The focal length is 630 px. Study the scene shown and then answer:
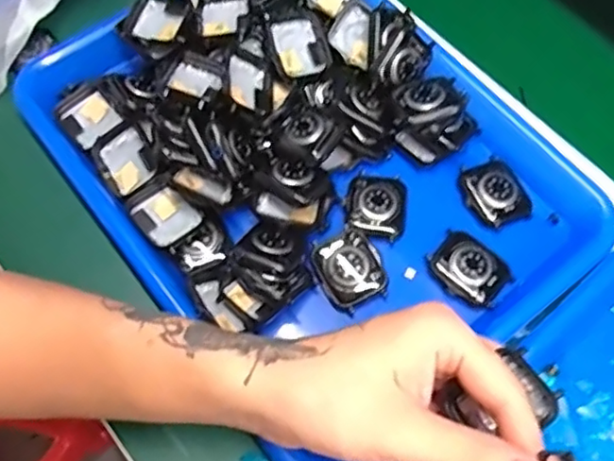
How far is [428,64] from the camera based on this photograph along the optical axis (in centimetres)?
41.5

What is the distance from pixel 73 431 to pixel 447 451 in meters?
0.79

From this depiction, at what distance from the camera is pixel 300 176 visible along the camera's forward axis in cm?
37.9

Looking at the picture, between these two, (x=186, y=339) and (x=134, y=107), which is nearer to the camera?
(x=186, y=339)

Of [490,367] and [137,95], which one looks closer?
[490,367]

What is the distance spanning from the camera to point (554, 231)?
0.39m

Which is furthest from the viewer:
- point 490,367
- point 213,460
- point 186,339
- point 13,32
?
point 13,32

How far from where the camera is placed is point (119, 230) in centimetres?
38.8

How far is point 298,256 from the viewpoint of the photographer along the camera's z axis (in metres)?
0.37

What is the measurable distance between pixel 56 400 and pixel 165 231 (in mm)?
114

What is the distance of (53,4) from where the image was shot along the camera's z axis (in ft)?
1.49

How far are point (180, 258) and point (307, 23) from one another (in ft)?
0.57

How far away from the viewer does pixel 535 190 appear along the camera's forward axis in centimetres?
40.5

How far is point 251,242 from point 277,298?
0.04m

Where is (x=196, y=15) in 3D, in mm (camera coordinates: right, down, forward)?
(-72, -140, 407)

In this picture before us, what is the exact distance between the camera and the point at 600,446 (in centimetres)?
33.8

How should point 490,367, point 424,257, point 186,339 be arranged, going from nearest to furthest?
point 490,367 < point 186,339 < point 424,257

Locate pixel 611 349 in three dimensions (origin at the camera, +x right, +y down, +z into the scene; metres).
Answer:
(0.175, 0.068, 0.360)

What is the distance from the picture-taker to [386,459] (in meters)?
0.24

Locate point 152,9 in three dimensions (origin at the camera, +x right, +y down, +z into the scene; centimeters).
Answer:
(-10.3, -14.8, 42.0)

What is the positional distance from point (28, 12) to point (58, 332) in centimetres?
25.8

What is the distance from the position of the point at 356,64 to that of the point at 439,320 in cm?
21.7

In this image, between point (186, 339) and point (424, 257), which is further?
point (424, 257)
